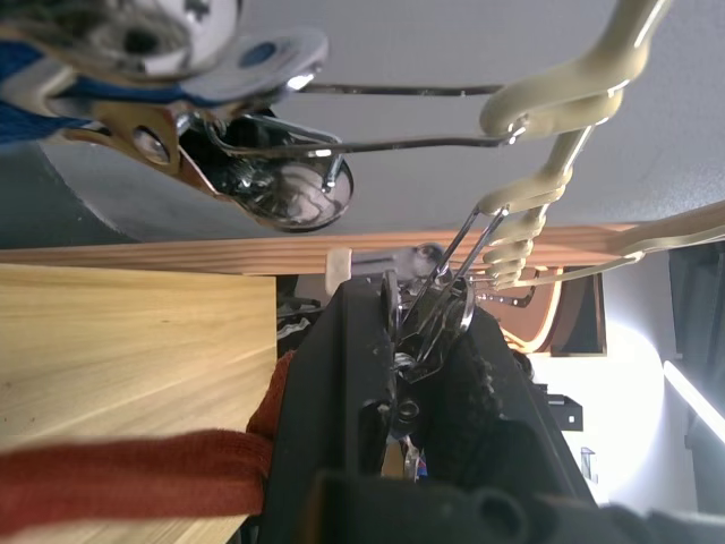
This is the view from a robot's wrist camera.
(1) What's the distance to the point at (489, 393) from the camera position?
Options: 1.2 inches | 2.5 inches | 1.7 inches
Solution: 2.5 inches
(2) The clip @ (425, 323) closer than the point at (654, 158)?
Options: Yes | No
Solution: Yes
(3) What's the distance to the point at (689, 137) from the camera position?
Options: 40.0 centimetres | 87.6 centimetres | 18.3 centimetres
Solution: 40.0 centimetres
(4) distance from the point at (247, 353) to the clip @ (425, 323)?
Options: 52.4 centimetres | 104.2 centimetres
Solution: 52.4 centimetres
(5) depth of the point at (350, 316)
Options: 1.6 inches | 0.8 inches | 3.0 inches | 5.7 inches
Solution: 3.0 inches
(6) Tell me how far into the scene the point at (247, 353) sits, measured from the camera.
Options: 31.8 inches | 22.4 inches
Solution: 22.4 inches
